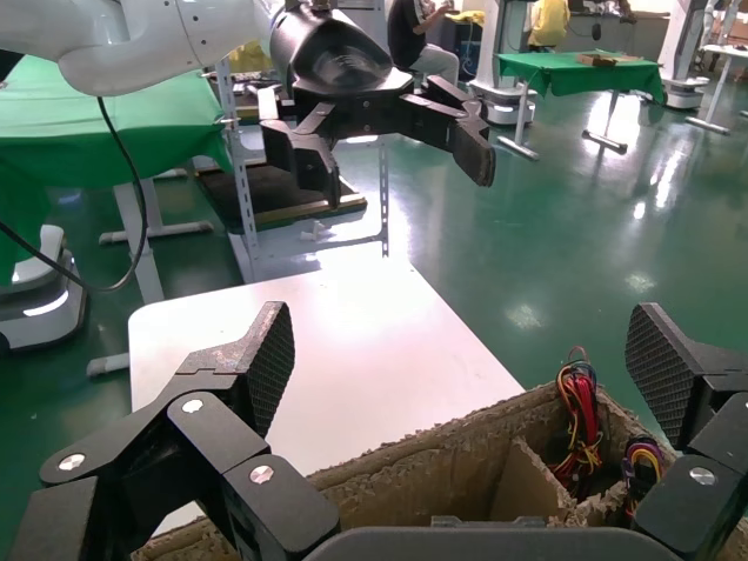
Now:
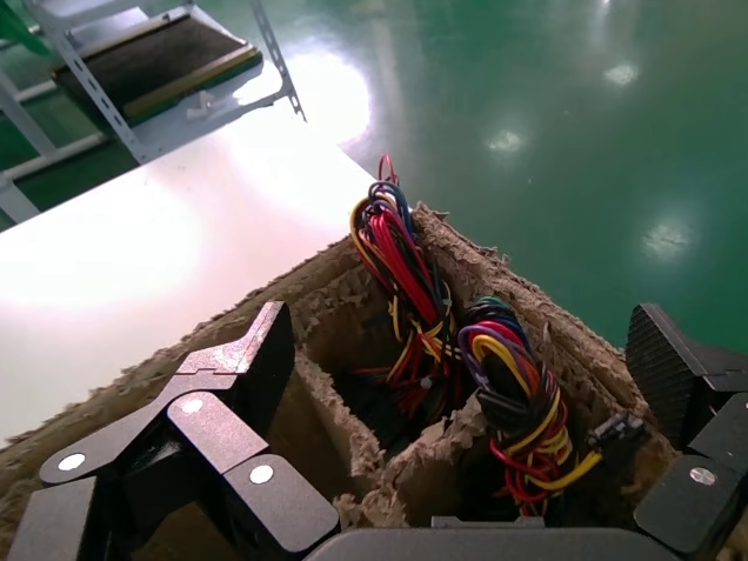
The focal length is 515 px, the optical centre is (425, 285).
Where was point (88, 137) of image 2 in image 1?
[192, 223]
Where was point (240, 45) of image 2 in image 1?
[352, 192]
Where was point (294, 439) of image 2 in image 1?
[475, 496]
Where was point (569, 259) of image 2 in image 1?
hidden
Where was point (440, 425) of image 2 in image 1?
[598, 496]
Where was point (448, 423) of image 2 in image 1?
[602, 497]
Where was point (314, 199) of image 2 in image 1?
[429, 338]
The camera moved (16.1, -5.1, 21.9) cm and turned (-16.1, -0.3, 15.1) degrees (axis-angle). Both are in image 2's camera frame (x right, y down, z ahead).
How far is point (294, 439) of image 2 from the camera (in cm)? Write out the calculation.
Same point in image 1: (475, 496)
Lens distortion: small
Corrected for the turn = (475, 496) rotated by (16.1, 0.3, -15.1) degrees = (506, 324)
Parallax in x = 506 − 294 = 212 px
Pixels from centre = 506 − 425 = 81 px
Depth = (focal length × move right − pixels from centre × move ahead) ÷ parallax = (515 × 16.1 − 81 × 21.9) ÷ 212 = (8291.5 − 1773.9) ÷ 212 = 6517.6 ÷ 212 = 30.7 cm
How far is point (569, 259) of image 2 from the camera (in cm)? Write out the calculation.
Same point in image 1: hidden, so can't triangulate
Depth by eye ≈ 136.0 cm
